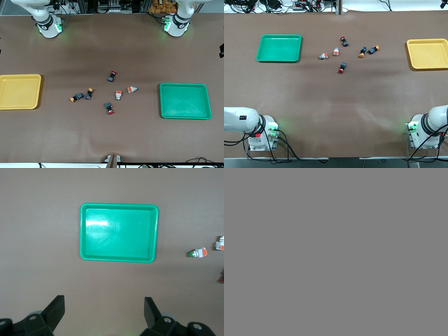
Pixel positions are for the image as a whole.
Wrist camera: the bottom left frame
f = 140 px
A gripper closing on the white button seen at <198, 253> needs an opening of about 4 centimeters.
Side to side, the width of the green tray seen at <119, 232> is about 34 centimeters.
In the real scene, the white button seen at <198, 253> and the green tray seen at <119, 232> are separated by 36 centimeters, point to point.
